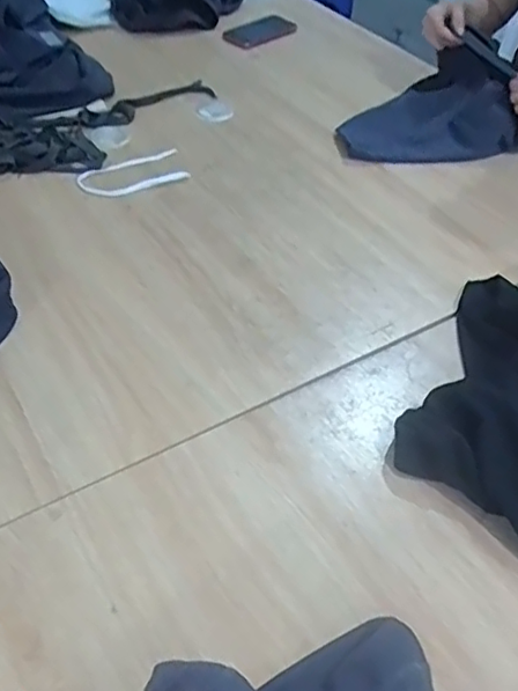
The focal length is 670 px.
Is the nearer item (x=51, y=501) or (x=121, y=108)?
(x=51, y=501)

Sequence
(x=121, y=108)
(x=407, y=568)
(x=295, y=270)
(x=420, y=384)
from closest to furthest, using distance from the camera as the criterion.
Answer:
(x=407, y=568), (x=420, y=384), (x=295, y=270), (x=121, y=108)

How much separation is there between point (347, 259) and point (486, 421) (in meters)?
0.312

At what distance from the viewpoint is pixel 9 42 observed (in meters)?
1.077

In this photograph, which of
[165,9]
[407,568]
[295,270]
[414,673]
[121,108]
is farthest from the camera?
[165,9]

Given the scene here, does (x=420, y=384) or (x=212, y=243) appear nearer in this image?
(x=420, y=384)

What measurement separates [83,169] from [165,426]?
492mm

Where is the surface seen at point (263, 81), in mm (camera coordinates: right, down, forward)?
(7, -475, 1209)

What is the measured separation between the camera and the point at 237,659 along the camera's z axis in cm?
51.7

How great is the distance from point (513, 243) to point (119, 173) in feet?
1.888

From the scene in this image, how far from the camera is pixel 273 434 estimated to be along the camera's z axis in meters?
0.688

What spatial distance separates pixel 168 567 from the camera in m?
0.571

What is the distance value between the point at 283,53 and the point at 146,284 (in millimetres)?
683

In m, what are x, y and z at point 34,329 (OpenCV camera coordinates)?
(-0.255, -0.018, 0.758)

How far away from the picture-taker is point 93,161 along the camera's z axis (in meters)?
1.008

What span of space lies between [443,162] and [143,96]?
1.673 feet

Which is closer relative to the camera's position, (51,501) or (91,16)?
(51,501)

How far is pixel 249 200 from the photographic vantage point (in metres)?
0.984

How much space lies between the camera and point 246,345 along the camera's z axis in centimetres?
76.6

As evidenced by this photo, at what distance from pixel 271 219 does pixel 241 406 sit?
13.77 inches

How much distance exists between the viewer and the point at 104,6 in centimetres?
147.2

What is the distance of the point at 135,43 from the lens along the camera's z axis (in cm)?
129.7

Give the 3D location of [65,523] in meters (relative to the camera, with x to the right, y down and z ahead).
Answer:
(-0.175, 0.161, 0.601)
